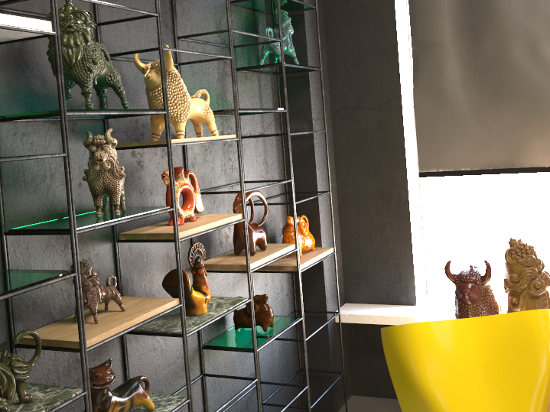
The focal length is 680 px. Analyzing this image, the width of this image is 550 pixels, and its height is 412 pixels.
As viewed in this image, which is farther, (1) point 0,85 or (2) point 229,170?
(2) point 229,170

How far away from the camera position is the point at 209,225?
259cm

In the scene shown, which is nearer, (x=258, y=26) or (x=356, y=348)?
(x=258, y=26)

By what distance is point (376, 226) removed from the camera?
3.97 meters

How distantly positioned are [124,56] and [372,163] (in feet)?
5.95

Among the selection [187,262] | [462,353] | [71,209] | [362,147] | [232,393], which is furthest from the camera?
[362,147]

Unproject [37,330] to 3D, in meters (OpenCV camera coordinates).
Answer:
(-0.73, 0.38, 2.15)

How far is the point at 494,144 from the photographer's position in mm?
3629

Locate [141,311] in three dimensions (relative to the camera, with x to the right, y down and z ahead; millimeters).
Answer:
(-436, 342, 2267)

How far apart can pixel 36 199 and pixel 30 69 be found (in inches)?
16.2

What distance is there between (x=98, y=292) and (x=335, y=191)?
2.10 meters

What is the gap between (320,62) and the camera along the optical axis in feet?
11.9

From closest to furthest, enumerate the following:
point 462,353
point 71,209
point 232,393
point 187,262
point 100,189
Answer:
1. point 71,209
2. point 100,189
3. point 462,353
4. point 187,262
5. point 232,393

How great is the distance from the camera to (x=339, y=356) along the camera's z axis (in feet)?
13.2

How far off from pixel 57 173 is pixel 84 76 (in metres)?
0.37

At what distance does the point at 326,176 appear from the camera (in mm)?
3901

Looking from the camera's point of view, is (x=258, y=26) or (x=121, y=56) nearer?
(x=121, y=56)

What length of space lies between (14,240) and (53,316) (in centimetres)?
30

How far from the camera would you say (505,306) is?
12.4 feet

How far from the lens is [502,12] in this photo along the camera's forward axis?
11.4ft

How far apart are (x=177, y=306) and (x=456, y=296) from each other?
1.43 m

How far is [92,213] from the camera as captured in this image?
2324mm

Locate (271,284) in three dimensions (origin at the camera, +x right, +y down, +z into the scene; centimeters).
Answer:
(-1, 42, 365)
